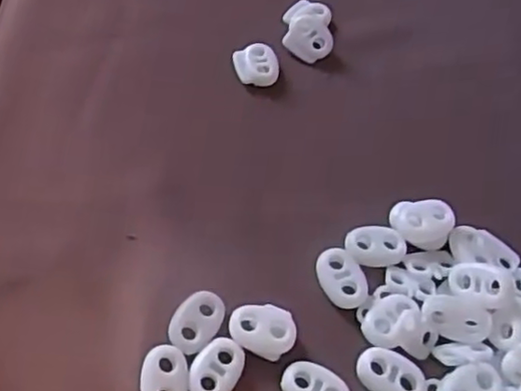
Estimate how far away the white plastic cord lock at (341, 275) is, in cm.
23.4
